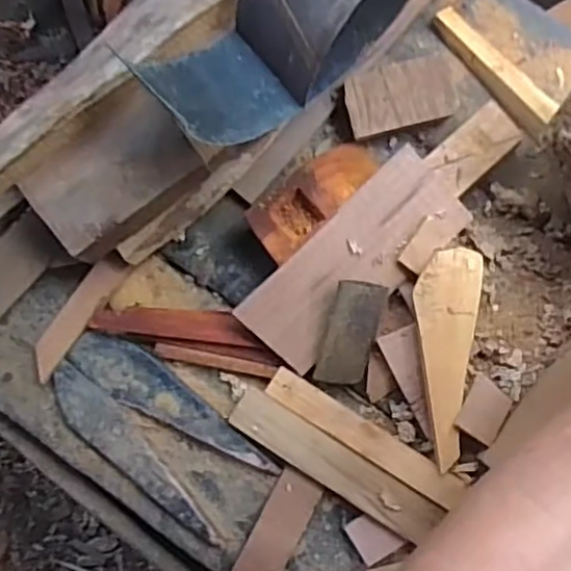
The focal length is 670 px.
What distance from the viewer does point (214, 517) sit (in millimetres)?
623

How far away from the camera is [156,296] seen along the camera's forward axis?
661 millimetres

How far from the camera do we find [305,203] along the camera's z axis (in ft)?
2.034

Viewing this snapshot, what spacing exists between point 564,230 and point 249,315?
30.5cm

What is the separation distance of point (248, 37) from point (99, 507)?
46.2cm

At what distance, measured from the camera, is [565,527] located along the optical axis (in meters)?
0.282

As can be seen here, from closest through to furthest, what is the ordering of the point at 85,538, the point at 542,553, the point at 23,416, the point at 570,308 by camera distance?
1. the point at 542,553
2. the point at 570,308
3. the point at 23,416
4. the point at 85,538

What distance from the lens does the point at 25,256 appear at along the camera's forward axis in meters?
0.669

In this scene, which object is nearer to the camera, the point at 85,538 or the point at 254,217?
the point at 254,217

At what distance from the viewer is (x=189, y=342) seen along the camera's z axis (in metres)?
0.634

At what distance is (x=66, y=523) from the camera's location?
1262mm

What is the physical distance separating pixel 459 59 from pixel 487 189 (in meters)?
0.133

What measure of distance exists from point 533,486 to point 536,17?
1.715 ft

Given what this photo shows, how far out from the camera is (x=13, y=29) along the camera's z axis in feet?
4.201

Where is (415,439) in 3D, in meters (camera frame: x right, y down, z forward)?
(0.123, 0.145, 0.608)

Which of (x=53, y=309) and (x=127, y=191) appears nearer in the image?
(x=127, y=191)

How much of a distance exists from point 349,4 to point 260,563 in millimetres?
475

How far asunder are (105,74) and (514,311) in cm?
41.6

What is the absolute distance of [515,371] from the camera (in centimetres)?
60.2

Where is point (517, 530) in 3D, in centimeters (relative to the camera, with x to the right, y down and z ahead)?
(10.4, 11.0, 28.2)

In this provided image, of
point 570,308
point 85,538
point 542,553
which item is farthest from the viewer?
point 85,538

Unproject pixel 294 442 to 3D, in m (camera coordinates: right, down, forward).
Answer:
(0.010, 0.146, 0.610)
